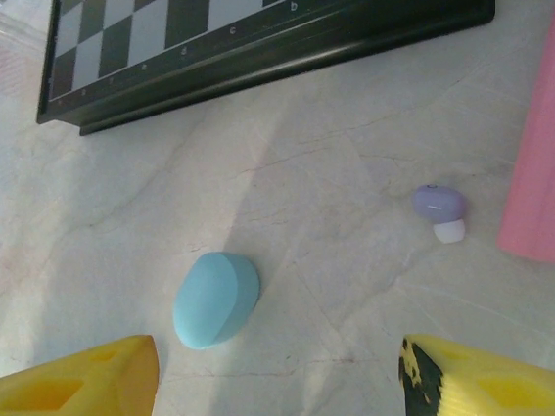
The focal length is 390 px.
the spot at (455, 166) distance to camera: 17.1 centimetres
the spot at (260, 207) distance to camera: 23.2 centimetres
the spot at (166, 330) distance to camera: 26.7 centimetres
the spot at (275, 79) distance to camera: 23.7 centimetres
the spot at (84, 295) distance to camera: 33.6 centimetres
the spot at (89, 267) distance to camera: 33.7 centimetres
